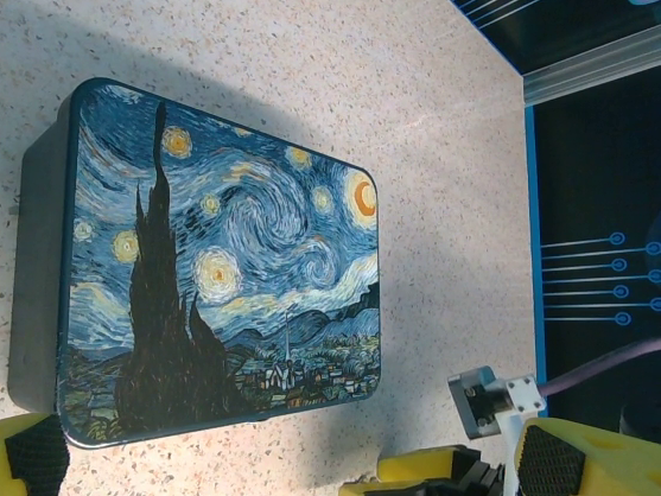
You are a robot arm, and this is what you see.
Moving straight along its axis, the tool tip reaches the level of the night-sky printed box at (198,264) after 97 mm.
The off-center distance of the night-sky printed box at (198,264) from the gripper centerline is 36 mm to the left.
